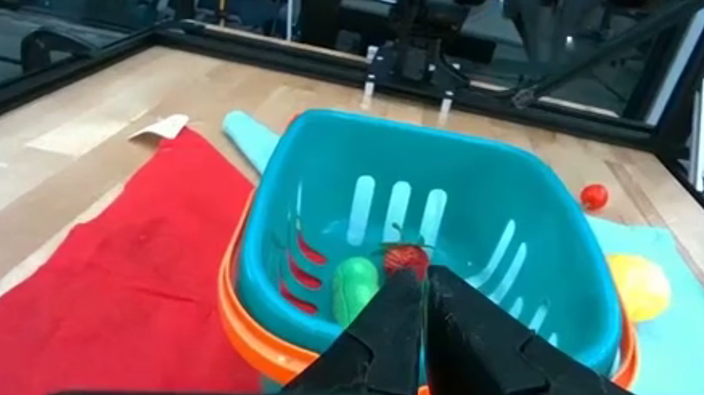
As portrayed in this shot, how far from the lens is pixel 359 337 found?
71 millimetres

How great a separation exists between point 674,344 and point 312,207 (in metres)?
0.262

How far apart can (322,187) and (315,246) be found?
0.136 ft

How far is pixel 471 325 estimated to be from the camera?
2.97 inches

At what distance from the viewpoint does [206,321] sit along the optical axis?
0.287 m

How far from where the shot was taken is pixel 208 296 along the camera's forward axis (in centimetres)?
30.5

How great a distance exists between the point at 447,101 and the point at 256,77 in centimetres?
25.2

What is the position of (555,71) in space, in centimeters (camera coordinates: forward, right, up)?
(71.4, 28.1, 17.4)

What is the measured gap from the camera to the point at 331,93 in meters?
0.672

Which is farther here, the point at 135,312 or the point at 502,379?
the point at 135,312

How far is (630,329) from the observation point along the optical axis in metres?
0.201

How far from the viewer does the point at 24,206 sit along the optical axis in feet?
1.146

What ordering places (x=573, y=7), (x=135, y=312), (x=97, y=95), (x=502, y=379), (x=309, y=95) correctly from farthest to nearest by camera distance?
(x=309, y=95)
(x=97, y=95)
(x=573, y=7)
(x=135, y=312)
(x=502, y=379)

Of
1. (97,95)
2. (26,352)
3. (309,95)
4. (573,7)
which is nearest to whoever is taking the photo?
(26,352)

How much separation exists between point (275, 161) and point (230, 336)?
101mm

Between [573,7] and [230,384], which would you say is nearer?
[230,384]

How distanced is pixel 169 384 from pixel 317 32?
2.885 ft

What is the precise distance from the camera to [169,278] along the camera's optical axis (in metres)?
0.310

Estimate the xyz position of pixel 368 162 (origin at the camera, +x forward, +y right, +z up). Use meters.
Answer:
(0.369, 0.012, 0.024)

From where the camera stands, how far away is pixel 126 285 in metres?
0.299

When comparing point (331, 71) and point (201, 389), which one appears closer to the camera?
point (201, 389)

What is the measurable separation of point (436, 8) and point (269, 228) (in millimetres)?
498

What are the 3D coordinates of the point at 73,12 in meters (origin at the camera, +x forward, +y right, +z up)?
(3.463, -1.848, 1.230)
